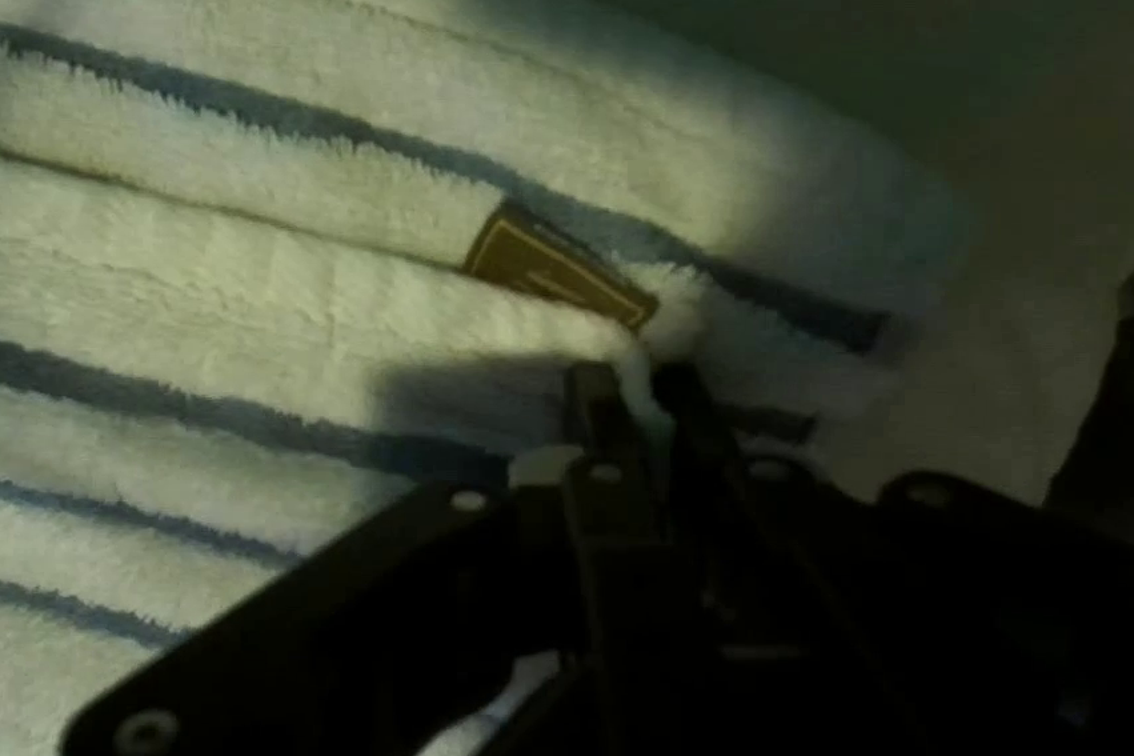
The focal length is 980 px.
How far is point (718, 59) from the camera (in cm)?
15.9
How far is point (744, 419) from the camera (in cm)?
16.6
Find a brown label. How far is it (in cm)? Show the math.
Position in the image: (559, 266)
Opposite edges: (478, 233), (659, 306)
Apparent size = √((659 − 478)² + (306 − 233)²) = 195 px
Actual size ≈ 3.2 cm
Distance = focal length × actual size ÷ apparent size = 980 × 3.2 ÷ 195 = 16.1 cm
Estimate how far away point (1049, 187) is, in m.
0.186
